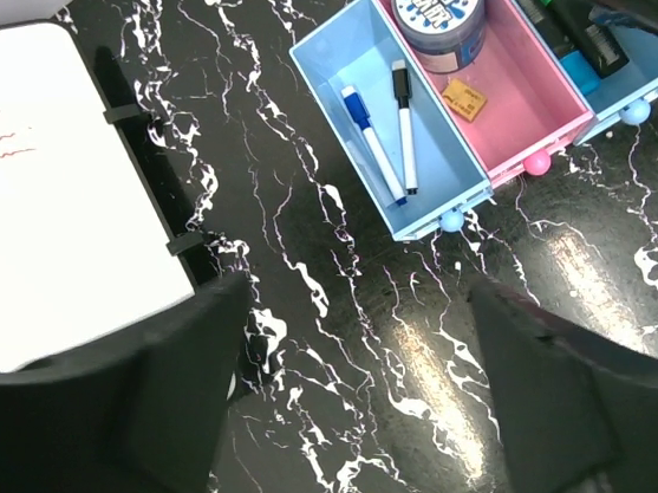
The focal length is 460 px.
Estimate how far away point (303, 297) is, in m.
0.407
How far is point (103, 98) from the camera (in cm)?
44.0
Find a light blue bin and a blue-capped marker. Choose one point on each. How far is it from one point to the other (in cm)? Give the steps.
Light blue bin: pixel (350, 51), depth ~ 38.6 cm
Blue-capped marker: pixel (353, 102), depth ~ 39.0 cm
Difference across the image ~ 4.2 cm
Depth difference = 39.0 - 38.6 = 0.4 cm
Distance = sqrt(difference across the image**2 + depth difference**2) = sqrt(4.2**2 + 0.4**2) = 4.2 cm
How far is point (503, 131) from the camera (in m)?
0.370
